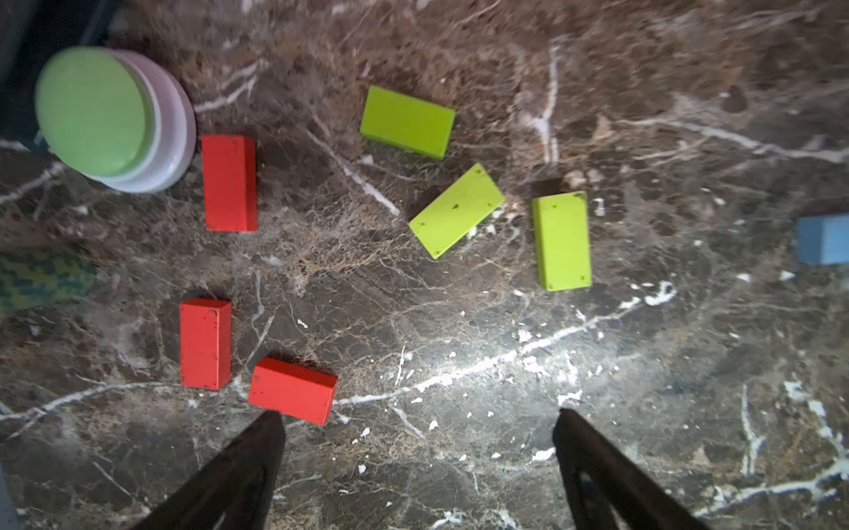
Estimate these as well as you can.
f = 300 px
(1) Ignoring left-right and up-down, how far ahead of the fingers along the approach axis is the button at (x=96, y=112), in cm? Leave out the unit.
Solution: 13.7
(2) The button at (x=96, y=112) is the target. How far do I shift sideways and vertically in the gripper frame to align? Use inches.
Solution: 7.7 left, 3.2 up
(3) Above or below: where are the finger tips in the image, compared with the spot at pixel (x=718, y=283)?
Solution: below
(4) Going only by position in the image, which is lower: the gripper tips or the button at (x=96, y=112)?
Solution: the gripper tips
